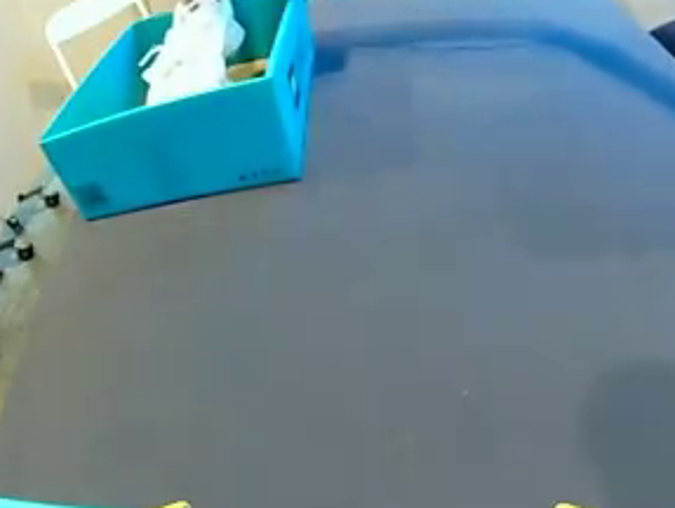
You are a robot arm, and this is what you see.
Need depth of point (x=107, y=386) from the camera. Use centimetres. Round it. 43
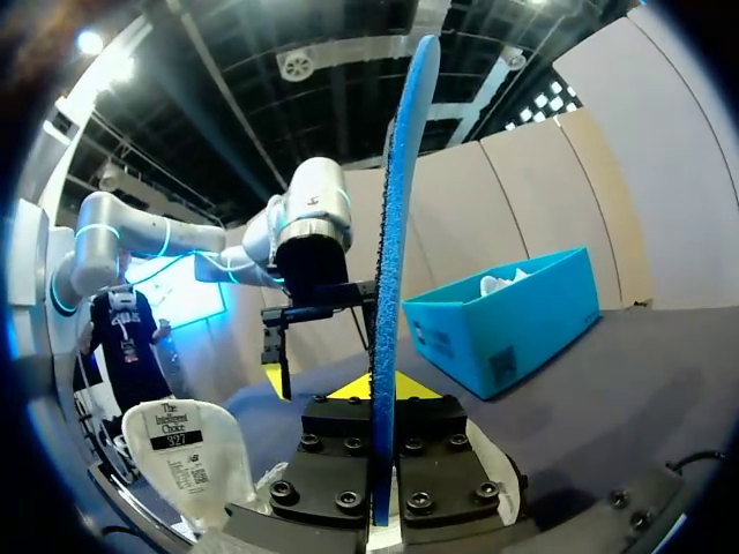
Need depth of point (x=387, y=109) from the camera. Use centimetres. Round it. 391
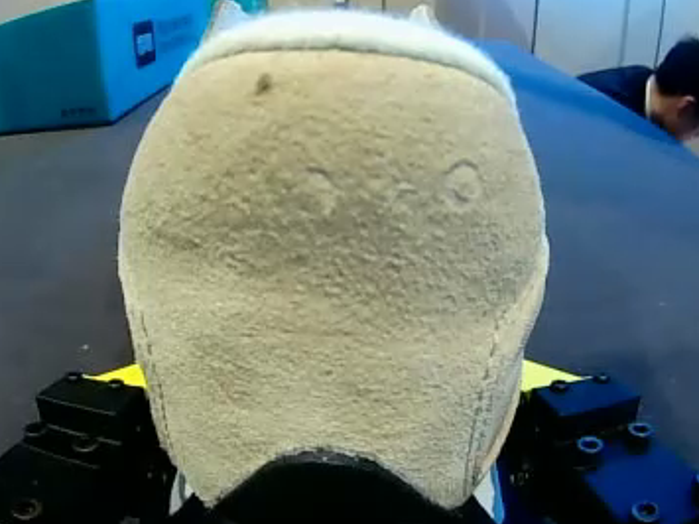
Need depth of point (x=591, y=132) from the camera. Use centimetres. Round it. 36
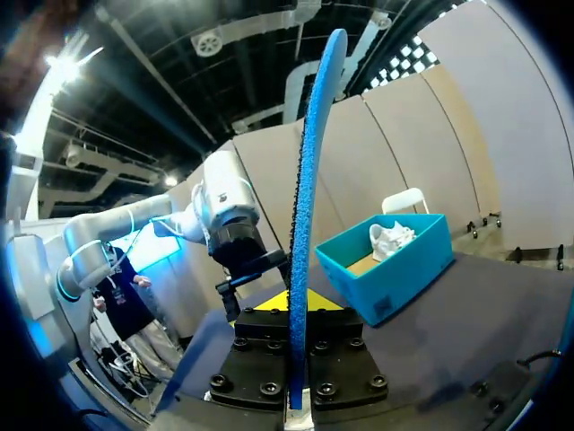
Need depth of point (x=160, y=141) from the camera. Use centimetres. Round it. 376
